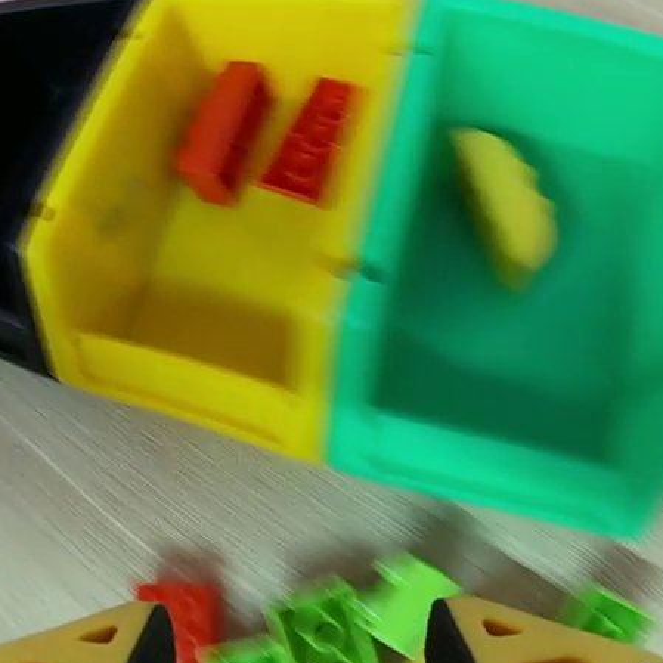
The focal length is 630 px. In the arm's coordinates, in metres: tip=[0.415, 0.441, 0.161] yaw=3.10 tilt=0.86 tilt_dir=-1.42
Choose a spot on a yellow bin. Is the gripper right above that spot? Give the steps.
Yellow bin: at (183, 307)
Going straight down, the gripper lands at: (378, 578)
Gap right in the picture ≈ -0.083 m
Gap up in the picture ≈ 0.119 m
Picture right, in the arm's axes = (cos(yaw), sin(yaw)) = (cos(3.10), sin(3.10)) = (-0.999, 0.042)
Picture up, in the arm's axes = (-sin(yaw), cos(yaw)) = (-0.042, -0.999)
Move = gap right × picture right + gap up × picture up = -0.083 × (-0.999, 0.042) + 0.119 × (-0.042, -0.999) = (0.078, -0.122) m
Target = tip + move = (0.415, 0.441) + (0.078, -0.122) = (0.493, 0.319) m
Distance to move = √(0.078² + (-0.122)²) = 0.145 m
Lined up (within 0.02 m)? 0.145 ≥ 0.02, so no
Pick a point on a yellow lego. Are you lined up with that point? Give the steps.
Yellow lego: at (516, 216)
Going straight down, the gripper lands at: (378, 578)
Gap right in the picture ≈ 0.063 m
Gap up in the picture ≈ 0.132 m
Picture right, in the arm's axes = (cos(yaw), sin(yaw)) = (cos(3.10), sin(3.10)) = (-0.999, 0.042)
Picture up, in the arm's axes = (-sin(yaw), cos(yaw)) = (-0.042, -0.999)
Move = gap right × picture right + gap up × picture up = 0.063 × (-0.999, 0.042) + 0.132 × (-0.042, -0.999) = (-0.068, -0.129) m
Target = tip + move = (0.415, 0.441) + (-0.068, -0.129) = (0.347, 0.312) m
Distance to move = √((-0.068)² + (-0.129)²) = 0.146 m
Lined up (within 0.02 m)? 0.146 ≥ 0.02, so no
